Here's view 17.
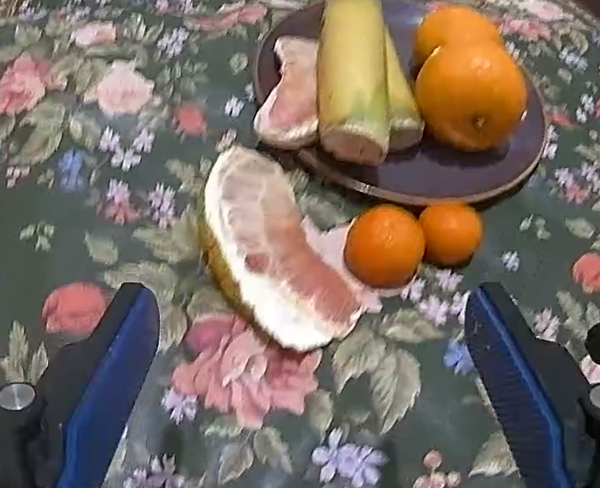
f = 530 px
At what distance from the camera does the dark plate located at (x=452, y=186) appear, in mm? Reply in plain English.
About 284 millimetres from the camera.

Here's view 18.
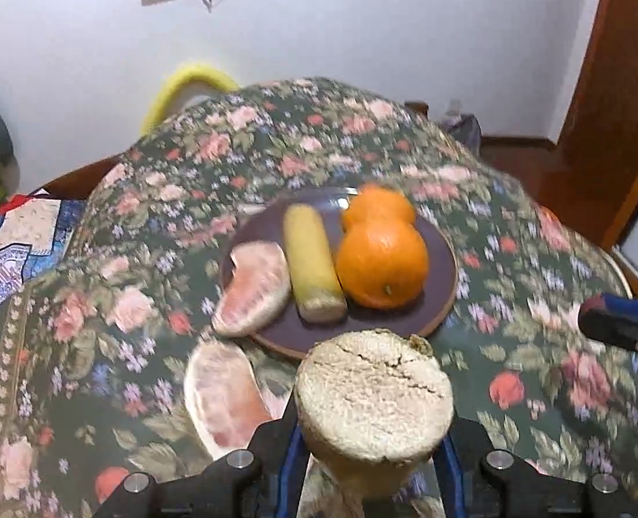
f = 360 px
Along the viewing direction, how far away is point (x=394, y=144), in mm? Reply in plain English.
It's 541 millimetres away.

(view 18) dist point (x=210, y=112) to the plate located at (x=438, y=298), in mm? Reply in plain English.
That's roughly 544 millimetres.

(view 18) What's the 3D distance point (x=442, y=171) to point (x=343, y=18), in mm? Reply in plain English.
Best guess: 1190 millimetres.

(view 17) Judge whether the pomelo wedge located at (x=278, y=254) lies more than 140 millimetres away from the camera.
Yep

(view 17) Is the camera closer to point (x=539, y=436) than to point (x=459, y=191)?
Yep

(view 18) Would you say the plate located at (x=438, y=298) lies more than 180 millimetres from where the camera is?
Yep

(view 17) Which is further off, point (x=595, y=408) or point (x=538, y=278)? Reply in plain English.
Probably point (x=538, y=278).

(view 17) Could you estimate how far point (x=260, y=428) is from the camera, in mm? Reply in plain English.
199 millimetres, roughly.

